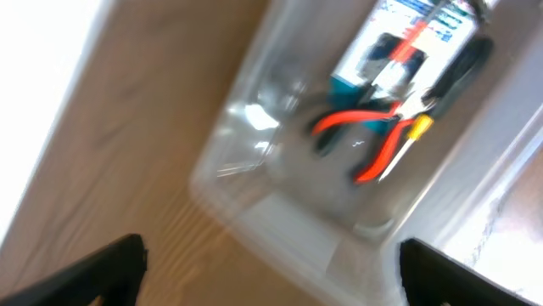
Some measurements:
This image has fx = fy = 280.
Operator: I want to know how far the spot at pixel (x=101, y=163) is from the camera.
(a) 32.5 inches (b) 16.8 inches
Robot: b
Operator: In this picture, how far from the camera is the spot at pixel (x=419, y=172)?
(a) 7.0 inches (b) 10.5 inches
Robot: b
Operator: Checking: how far is the spot at pixel (x=51, y=234) from my camera right now?
(a) 10.9 inches (b) 19.0 inches (c) 3.5 inches (d) 6.2 inches
Robot: b
Operator: the depth at the spot at pixel (x=131, y=269)?
(a) 3.4 inches (b) 6.3 inches
Robot: a
Operator: What's the range from the camera to the spot at pixel (x=56, y=111)?
(a) 7.0 inches (b) 11.0 inches (c) 17.3 inches
Robot: c
Operator: How far away does the spot at pixel (x=174, y=110) sit from the point where this was shot?
(a) 6.7 inches (b) 14.6 inches (c) 3.1 inches
Robot: b
Operator: From this vantage point, how far off is the spot at pixel (x=154, y=49)?
(a) 31.7 inches (b) 14.9 inches (c) 67.4 inches (d) 143.2 inches
Robot: b
Operator: Please compute the straight-line distance between the spot at pixel (x=101, y=163) and the spot at pixel (x=419, y=172).
(a) 17.4 inches (b) 8.9 inches
Robot: a
